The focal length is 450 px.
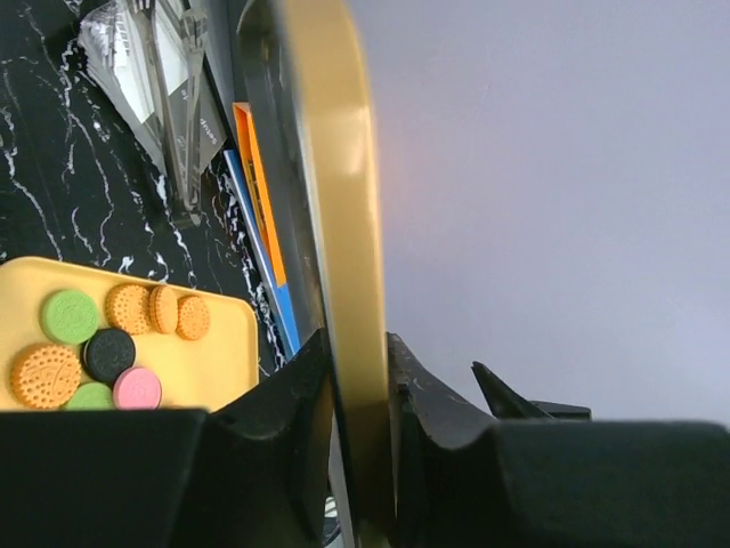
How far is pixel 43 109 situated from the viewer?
0.372 m

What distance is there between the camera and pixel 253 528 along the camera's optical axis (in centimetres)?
5.1

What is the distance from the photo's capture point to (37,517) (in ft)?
0.095

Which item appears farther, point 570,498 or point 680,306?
point 680,306

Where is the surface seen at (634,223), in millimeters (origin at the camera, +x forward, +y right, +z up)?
(732, 445, 91)

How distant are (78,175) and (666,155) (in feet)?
2.608

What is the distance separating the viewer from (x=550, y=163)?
0.753 metres

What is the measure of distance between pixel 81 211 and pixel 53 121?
79 mm

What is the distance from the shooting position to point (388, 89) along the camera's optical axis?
0.810 metres

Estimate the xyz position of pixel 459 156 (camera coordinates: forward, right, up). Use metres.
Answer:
(0.800, 0.166, 0.218)

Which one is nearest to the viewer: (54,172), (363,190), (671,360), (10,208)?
(363,190)

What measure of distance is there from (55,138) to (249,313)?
28.0 cm

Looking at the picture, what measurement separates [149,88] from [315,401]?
47.9 cm

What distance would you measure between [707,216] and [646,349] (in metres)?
0.243

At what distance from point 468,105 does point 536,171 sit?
0.165 m

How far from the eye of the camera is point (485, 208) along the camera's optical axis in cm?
80.7

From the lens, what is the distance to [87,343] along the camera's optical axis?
36.5 cm

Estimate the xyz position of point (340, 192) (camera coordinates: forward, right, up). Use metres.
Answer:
(0.071, -0.004, 0.014)

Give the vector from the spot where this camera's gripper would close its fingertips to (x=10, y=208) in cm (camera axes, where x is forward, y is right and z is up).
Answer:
(18.6, -26.9, 7.2)

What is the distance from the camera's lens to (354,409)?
0.089 metres

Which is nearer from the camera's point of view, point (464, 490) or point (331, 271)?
point (464, 490)

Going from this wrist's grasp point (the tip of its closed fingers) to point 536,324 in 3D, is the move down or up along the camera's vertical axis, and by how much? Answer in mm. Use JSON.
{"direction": "down", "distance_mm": 68}

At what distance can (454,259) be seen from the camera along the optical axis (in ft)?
2.783

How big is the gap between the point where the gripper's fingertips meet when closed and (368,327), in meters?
0.067

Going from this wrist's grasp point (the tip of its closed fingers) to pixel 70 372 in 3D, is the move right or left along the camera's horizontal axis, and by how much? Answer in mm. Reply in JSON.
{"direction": "left", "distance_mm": 230}

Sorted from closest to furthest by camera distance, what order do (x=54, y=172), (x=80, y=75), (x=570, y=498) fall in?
(x=570, y=498), (x=54, y=172), (x=80, y=75)

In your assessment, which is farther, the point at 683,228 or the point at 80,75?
the point at 683,228
